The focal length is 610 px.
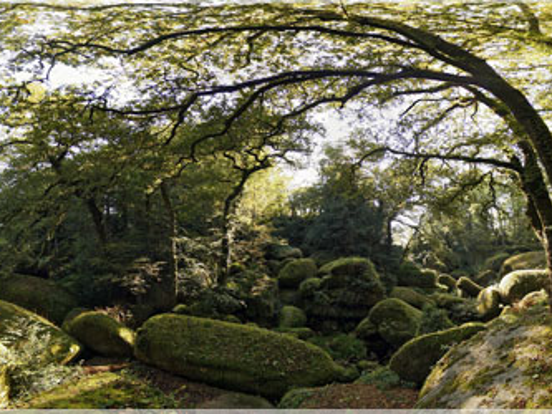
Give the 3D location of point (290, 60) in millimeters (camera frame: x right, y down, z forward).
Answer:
(264, -2129, 8957)

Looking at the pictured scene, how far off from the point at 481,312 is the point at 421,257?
33.8 ft

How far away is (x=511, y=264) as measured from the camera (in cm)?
2132

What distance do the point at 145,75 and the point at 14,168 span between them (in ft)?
32.3

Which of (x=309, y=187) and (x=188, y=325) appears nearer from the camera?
(x=188, y=325)

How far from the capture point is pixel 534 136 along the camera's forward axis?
837 cm

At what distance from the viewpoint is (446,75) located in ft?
23.7

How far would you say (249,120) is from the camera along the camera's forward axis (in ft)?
32.4

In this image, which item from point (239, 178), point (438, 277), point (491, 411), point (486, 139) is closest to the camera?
point (491, 411)

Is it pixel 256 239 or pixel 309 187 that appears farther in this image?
pixel 309 187

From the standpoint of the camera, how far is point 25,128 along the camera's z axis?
14.4 metres

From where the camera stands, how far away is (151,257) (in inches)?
727

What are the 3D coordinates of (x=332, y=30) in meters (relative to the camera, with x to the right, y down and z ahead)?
(0.74, -2.23, 7.69)

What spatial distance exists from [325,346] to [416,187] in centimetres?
599

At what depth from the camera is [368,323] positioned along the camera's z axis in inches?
628

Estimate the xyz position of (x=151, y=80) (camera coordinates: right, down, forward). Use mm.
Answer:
(-1646, -1753, 8853)

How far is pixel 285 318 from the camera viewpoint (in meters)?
18.0

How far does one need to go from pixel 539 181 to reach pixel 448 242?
19.6 metres

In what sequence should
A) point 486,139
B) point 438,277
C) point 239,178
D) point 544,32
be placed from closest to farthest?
point 544,32 < point 486,139 < point 239,178 < point 438,277

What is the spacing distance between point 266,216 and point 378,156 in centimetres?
1194

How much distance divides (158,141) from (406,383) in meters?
5.35

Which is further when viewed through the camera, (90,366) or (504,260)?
(504,260)

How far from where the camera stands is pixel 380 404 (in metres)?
8.27
